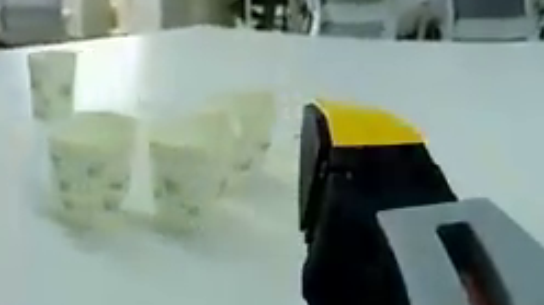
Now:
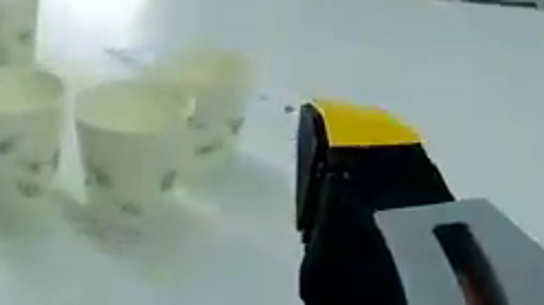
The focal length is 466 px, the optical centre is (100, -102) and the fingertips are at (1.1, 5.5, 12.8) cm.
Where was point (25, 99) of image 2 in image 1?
[70, 138]
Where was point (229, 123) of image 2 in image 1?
[231, 165]
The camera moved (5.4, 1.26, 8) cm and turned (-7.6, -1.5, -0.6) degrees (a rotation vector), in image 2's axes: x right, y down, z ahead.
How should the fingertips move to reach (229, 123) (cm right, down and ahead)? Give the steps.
Match in image 1: (231, 165)
Lens distortion: too large to triangulate
Depth by eye ≈ 27.5 cm
Right of the camera ≈ 8.6 cm
Down from the camera ≈ 15.0 cm
Offset = (right, down, depth) - fingertips = (8.6, 15.0, 27.5) - (1.1, 5.5, 12.8) = (7.5, 9.5, 14.7) cm
Would closing now pinch that exact spot? no
